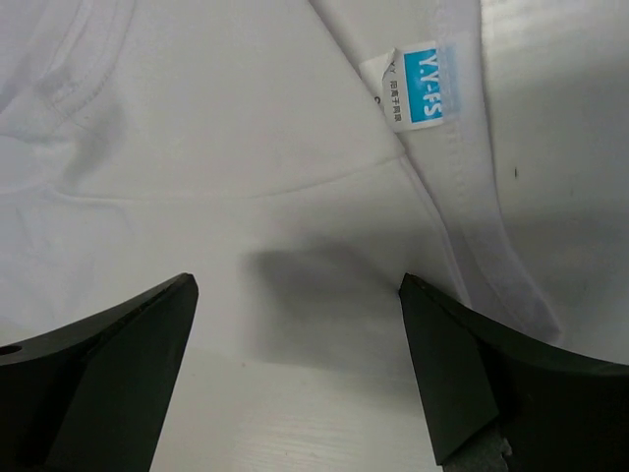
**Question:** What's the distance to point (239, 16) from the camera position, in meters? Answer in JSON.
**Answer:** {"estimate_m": 0.136}

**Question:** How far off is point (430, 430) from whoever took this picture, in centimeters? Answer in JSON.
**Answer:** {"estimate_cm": 11.6}

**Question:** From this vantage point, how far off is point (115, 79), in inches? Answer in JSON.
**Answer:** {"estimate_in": 6.7}

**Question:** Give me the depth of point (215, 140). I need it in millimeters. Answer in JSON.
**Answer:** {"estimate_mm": 160}

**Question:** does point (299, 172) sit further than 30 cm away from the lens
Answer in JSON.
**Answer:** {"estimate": false}

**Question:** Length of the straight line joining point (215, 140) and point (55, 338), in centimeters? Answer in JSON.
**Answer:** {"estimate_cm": 10.1}

